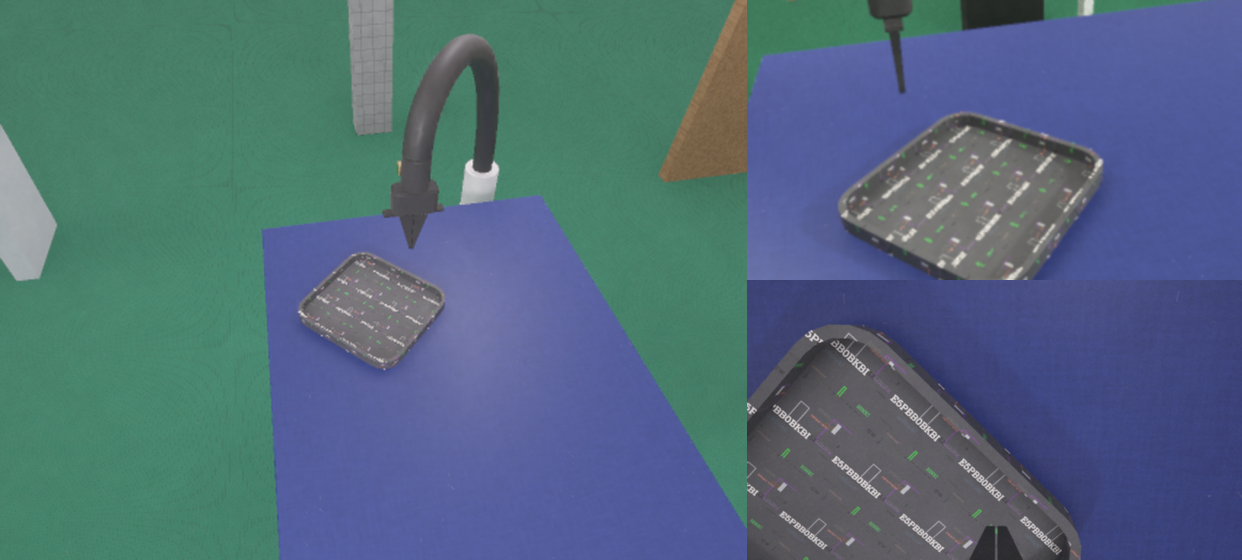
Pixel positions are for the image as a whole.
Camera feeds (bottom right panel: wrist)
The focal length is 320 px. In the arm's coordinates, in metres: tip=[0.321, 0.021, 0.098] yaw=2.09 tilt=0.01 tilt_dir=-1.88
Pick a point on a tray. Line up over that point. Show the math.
Tray: pixel (881, 463)
Where the gripper would land: (997, 462)
Offset right in the image ≈ -0.086 m
Offset up in the image ≈ -0.010 m
Image right, in the arm's axes = (cos(yaw), sin(yaw)) = (cos(2.09), sin(2.09)) = (-0.496, 0.868)
Image up, in the arm's axes = (-sin(yaw), cos(yaw)) = (-0.868, -0.496)
Move = offset right · image right + offset up · image up = -0.086 · (-0.496, 0.868) + (-0.010) · (-0.868, -0.496) = (0.051, -0.070) m
Target = tip + move = (0.321, 0.021) + (0.051, -0.070) = (0.372, -0.049) m
Distance to move = √(0.051² + (-0.070)²) = 0.087 m
Already lined up (within 0.02 m)? 0.087 ≥ 0.02, so no
